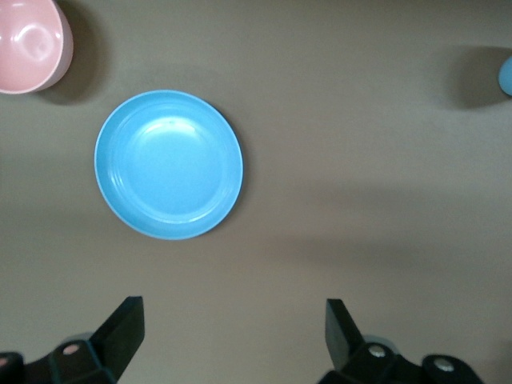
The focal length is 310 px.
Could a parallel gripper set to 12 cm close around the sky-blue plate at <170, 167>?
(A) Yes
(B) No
B
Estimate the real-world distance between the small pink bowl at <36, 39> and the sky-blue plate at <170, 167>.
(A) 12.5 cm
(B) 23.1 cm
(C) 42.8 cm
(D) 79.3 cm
B
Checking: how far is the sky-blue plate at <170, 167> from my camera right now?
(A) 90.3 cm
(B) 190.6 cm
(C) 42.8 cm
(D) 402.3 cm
C
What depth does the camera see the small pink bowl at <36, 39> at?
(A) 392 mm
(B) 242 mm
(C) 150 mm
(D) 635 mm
A
